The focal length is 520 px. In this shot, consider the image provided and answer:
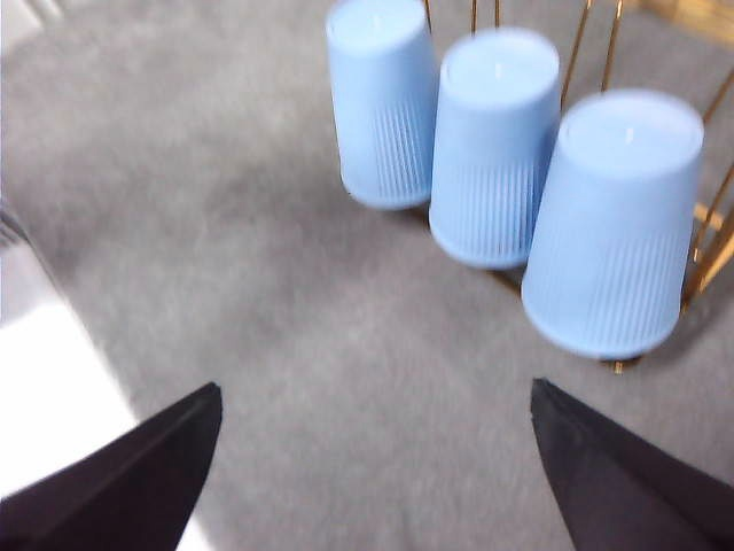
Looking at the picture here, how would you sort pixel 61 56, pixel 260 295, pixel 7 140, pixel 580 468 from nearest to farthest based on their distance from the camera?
pixel 580 468
pixel 260 295
pixel 7 140
pixel 61 56

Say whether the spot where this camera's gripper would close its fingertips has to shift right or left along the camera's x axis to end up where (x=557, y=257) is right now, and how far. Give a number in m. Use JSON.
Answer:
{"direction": "right", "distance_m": 0.083}

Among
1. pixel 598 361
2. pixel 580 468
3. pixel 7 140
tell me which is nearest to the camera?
pixel 580 468

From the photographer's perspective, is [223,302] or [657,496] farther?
[223,302]

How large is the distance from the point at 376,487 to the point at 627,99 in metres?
0.240

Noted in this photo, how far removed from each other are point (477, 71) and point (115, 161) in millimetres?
393

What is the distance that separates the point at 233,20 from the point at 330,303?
40.0cm

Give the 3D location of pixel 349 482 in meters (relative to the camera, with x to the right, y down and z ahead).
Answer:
(-0.016, 0.123, 0.306)

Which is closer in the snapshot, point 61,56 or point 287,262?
point 287,262

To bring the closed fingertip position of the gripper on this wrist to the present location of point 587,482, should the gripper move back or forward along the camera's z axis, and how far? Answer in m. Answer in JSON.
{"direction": "back", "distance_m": 0.028}

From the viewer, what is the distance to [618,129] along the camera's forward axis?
219 millimetres

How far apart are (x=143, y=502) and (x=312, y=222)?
336 millimetres

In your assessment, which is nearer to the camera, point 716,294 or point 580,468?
point 580,468

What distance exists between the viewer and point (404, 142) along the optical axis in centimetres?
31.0

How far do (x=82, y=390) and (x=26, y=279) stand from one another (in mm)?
137

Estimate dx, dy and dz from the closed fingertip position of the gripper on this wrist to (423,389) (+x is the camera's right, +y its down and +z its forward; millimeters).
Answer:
(29, 43, 202)

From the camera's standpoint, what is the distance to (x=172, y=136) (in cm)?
50.6

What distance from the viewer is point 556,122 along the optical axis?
0.830 ft

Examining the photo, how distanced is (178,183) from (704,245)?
0.419m

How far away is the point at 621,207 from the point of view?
0.210 m

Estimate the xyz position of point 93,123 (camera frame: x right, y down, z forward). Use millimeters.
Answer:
(-295, -157, 543)

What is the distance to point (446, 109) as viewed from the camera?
0.255 m

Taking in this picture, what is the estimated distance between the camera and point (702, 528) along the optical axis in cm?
6.7

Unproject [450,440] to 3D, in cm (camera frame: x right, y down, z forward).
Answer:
(4.4, 9.8, 30.6)

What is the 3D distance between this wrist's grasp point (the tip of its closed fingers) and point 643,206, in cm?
14.8

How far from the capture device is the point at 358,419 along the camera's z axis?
324mm

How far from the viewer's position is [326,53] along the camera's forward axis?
0.524 metres
